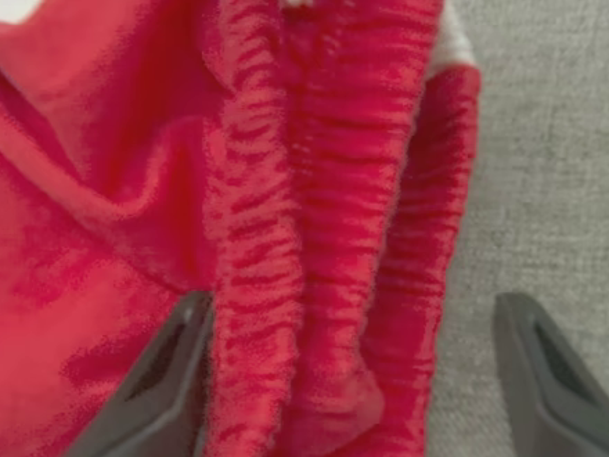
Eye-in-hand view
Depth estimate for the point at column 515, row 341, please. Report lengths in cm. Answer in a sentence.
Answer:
The point at column 515, row 341 sits 9.1cm from the camera.
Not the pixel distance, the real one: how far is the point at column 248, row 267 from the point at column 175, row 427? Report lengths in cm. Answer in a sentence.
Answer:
From the point at column 248, row 267 to the point at column 175, row 427 it is 2.1cm.
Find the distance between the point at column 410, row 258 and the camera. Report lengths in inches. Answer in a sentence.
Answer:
In this image, the depth of the point at column 410, row 258 is roughly 4.0in.
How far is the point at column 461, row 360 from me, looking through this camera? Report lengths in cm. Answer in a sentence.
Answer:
The camera sees the point at column 461, row 360 at a depth of 9.9cm.
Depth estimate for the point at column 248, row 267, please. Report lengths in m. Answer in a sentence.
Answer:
The depth of the point at column 248, row 267 is 0.087m.
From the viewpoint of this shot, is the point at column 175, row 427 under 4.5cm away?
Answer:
No.
